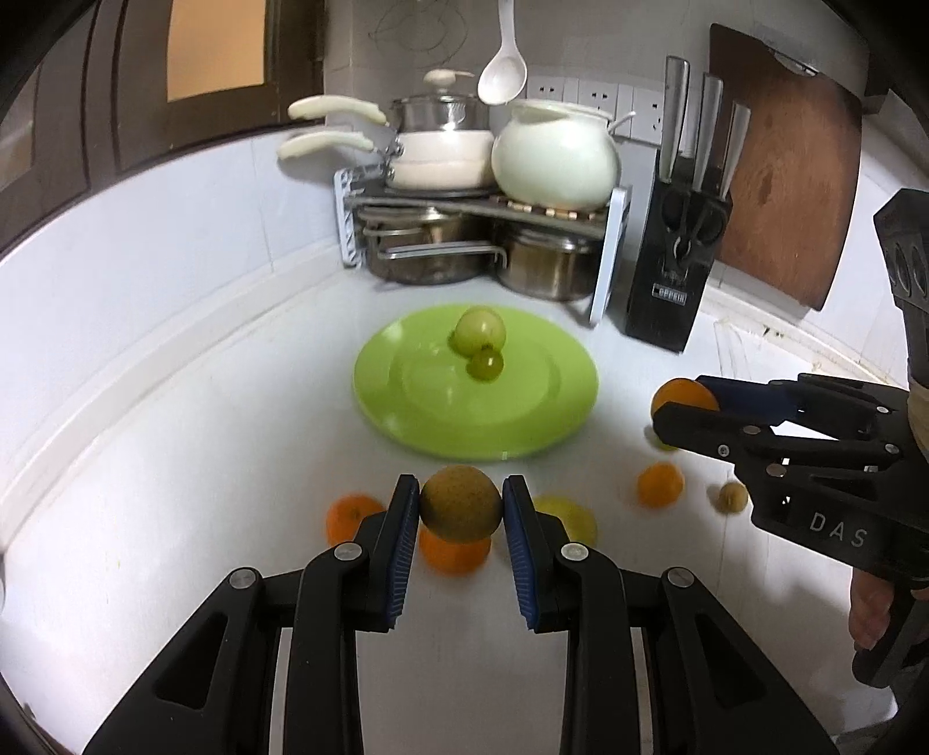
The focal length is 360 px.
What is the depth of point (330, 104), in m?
0.314
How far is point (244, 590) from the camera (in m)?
0.056
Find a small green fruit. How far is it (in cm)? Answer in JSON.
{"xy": [485, 365], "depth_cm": 31.4}
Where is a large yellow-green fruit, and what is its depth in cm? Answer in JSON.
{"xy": [572, 517], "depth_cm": 17.9}
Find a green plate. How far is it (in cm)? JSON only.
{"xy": [523, 430], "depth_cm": 27.1}
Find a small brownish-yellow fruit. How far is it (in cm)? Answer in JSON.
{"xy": [461, 503], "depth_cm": 10.9}
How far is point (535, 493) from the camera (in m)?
0.241
